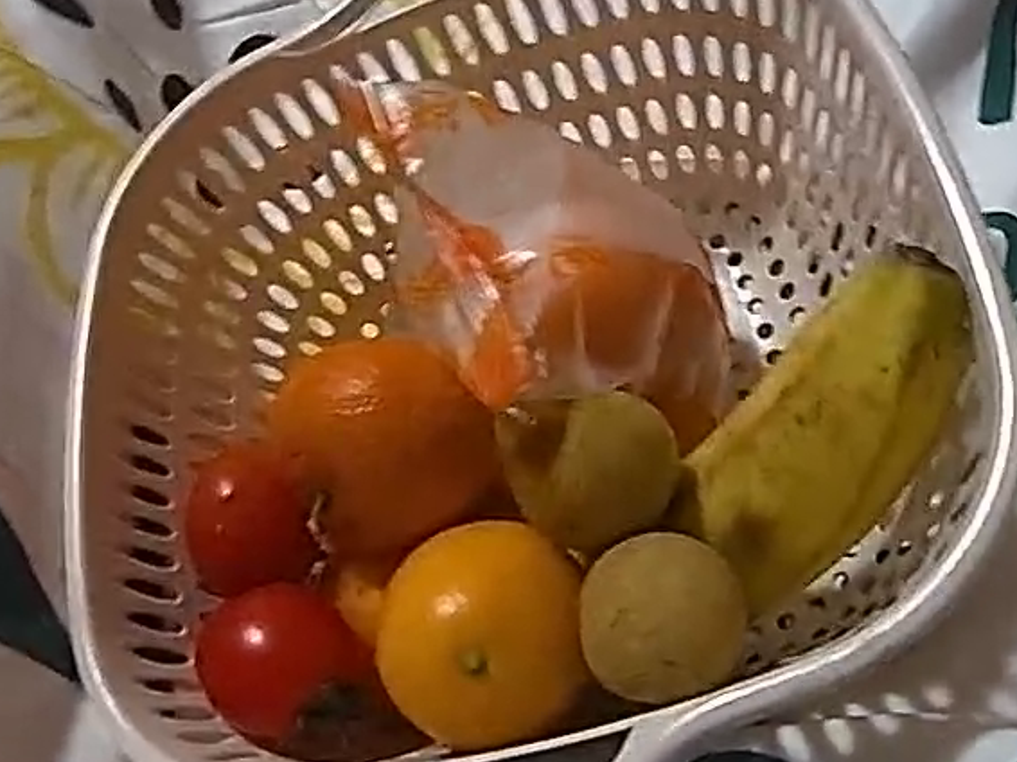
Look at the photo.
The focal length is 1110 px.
Of the cream perforated basket located at (708, 49) and the banana located at (818, 455), the more remote from the camera is the cream perforated basket.
Measured across, the brown-green fruit located at (597, 462) comes to 2.8 centimeters.
In this image, the depth of the brown-green fruit located at (597, 462) is roughly 17.6 centimeters.
Along the camera's viewing axis, the small pale yellow-green round fruit located at (667, 617) is 16.5 centimeters out.
